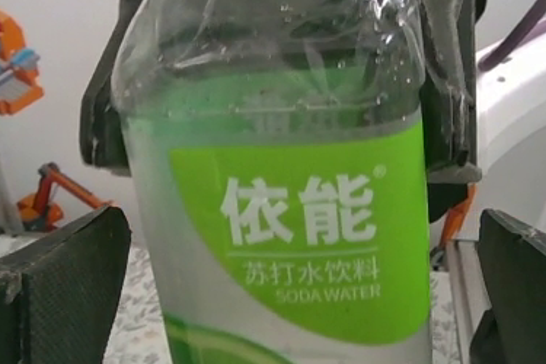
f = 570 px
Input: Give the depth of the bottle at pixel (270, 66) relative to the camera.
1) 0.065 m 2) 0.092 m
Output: 2)
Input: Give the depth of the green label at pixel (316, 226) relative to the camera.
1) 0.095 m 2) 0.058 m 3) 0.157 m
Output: 1)
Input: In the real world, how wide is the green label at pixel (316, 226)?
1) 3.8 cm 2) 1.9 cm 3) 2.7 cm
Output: 1)
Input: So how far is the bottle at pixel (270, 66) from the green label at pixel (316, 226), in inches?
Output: 1.1 in.
